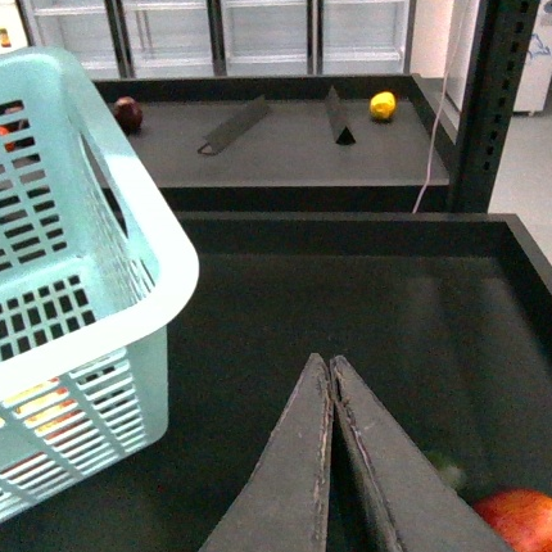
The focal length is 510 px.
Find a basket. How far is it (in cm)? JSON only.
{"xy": [150, 221], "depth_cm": 24.3}
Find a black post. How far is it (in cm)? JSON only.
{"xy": [503, 73], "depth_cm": 70.9}
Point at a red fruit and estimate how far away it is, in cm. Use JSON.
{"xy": [529, 523], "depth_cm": 41.5}
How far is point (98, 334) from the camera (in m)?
0.203
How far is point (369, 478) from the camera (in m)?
0.069
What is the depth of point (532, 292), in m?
0.709
